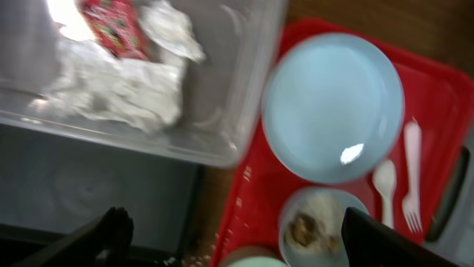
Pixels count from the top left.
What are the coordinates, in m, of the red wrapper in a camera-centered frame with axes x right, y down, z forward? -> [-0.129, -0.119, 0.244]
